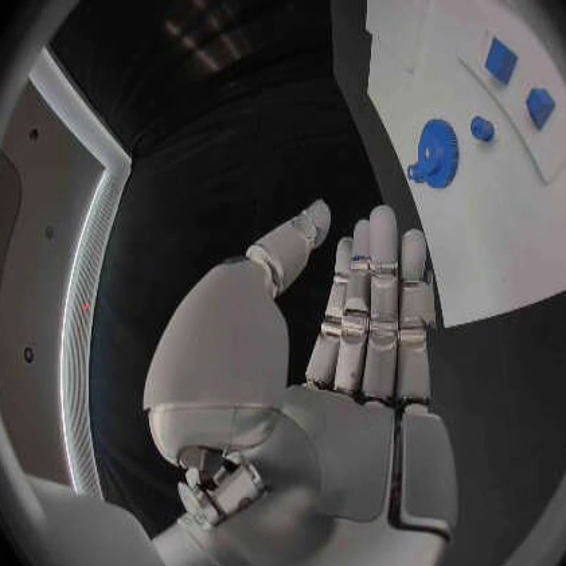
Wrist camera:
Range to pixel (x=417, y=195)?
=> Maybe 203 millimetres.
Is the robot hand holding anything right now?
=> No, the robot hand is empty.
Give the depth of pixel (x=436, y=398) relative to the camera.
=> Estimated at 192 millimetres.
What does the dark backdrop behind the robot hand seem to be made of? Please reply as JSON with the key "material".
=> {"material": "fabric"}
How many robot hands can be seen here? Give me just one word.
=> One
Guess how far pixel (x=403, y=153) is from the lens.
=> Approximately 214 millimetres.
